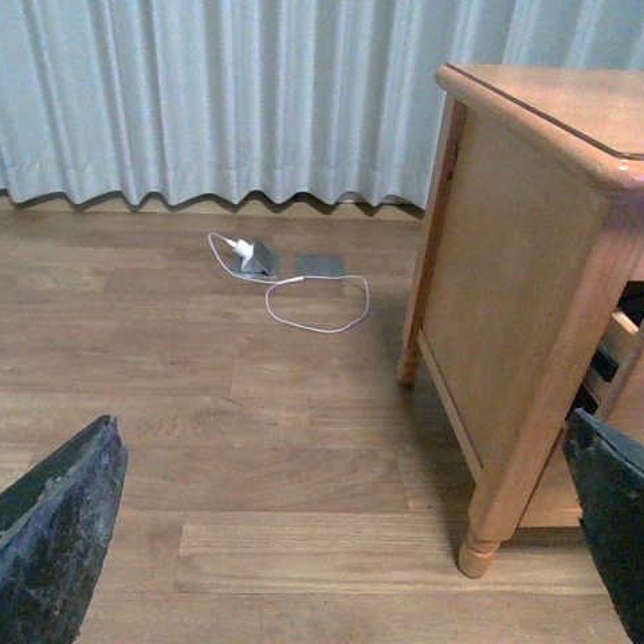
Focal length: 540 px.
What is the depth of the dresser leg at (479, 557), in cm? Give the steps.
Real size: about 3.7 cm
Edges: (461, 549), (491, 563)
Size in the image = sqrt((491 - 461)^2 + (563 - 549)^2) = 33 px
Distance = focal length * real size / size in the image = 540 * 3.7 / 33 = 60.5 cm
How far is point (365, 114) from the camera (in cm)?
150.9
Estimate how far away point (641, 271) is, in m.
0.394
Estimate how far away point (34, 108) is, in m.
1.426
